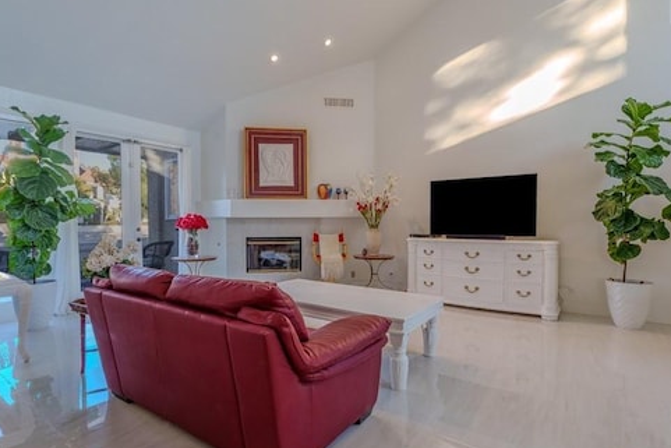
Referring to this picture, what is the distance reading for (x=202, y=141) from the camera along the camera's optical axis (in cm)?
609

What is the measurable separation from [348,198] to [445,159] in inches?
62.2

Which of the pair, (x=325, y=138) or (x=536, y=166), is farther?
(x=325, y=138)

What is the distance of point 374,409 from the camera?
2183mm

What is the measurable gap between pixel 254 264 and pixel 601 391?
464 cm

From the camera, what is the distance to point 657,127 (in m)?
3.52

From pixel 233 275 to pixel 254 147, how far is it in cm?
200

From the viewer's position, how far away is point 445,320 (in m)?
4.03

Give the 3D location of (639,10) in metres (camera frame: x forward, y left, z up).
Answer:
(3.95, -3.22, 2.26)

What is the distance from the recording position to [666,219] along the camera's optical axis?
12.0 feet

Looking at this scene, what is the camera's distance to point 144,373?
6.69ft

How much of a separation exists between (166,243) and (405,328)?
442 cm

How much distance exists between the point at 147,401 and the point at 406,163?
4607mm

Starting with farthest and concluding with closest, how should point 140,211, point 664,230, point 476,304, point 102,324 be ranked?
point 140,211, point 476,304, point 664,230, point 102,324

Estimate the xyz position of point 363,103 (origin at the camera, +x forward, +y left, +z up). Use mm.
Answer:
(6040, -452, 1952)

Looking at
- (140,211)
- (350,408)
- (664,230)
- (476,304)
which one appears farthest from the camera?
(140,211)

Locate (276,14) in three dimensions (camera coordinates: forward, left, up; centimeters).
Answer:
(435, 69, 244)

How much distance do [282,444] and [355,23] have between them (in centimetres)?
508

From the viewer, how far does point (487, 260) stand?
4.32m

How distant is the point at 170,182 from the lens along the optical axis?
229 inches

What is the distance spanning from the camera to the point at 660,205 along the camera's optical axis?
152 inches

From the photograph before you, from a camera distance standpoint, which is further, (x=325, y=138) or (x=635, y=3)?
(x=325, y=138)
